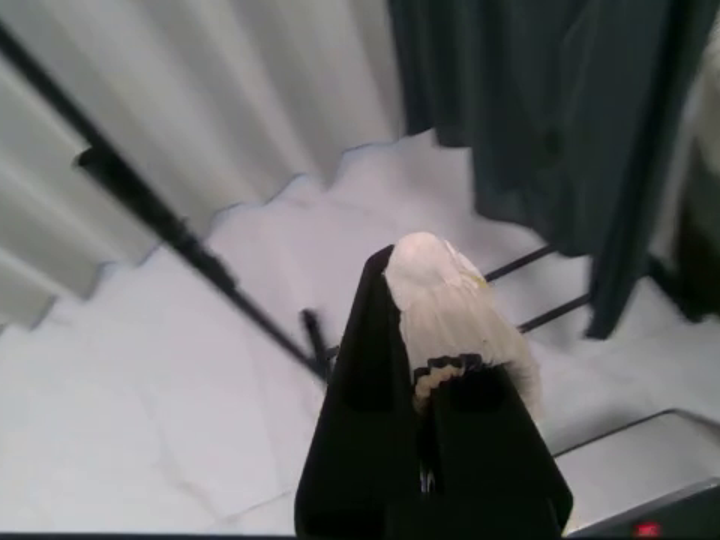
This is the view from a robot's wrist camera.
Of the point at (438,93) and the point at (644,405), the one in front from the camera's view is the point at (438,93).
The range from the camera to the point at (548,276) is 1.064 m.
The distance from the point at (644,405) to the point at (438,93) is 0.674 m.
